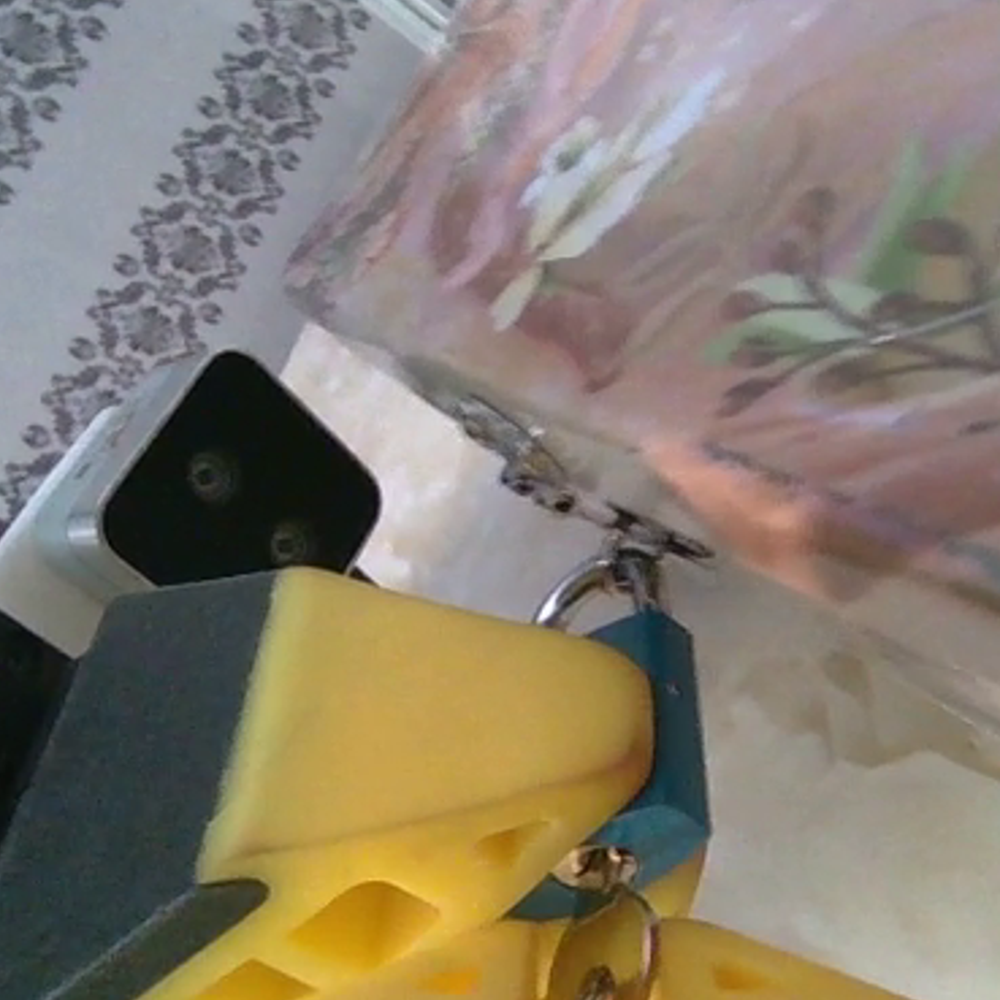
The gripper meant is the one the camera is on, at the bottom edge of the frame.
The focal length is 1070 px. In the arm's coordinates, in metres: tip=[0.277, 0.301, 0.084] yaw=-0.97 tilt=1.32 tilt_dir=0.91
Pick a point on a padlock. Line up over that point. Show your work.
Padlock: at (659, 830)
Where the gripper would land: (593, 975)
Error right in the image ≈ 0.008 m
Error up in the image ≈ 0.012 m
Image right, in the arm's axes = (cos(yaw), sin(yaw)) = (cos(-0.97), sin(-0.97)) = (0.565, -0.825)
Image up, in the arm's axes = (-sin(yaw), cos(yaw)) = (0.825, 0.565)
Move = error right · image right + error up · image up = 0.008 · (0.565, -0.825) + 0.012 · (0.825, 0.565) = (0.014, 0.000) m
Target = tip + move = (0.277, 0.301) + (0.014, 0.000) = (0.291, 0.301) m
Distance to move = √(0.014² + 0.000²) = 0.014 m
Lined up to begin with (within 0.02 m)? 0.014 < 0.02, so yes
